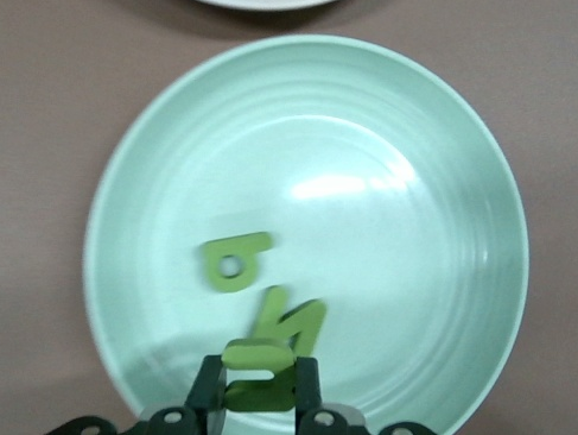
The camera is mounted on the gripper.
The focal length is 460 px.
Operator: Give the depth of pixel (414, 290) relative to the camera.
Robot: 23 cm
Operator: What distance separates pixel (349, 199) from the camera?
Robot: 23 cm
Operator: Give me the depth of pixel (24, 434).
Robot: 20 cm
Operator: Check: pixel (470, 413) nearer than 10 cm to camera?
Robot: no
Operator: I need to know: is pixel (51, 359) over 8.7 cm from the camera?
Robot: yes
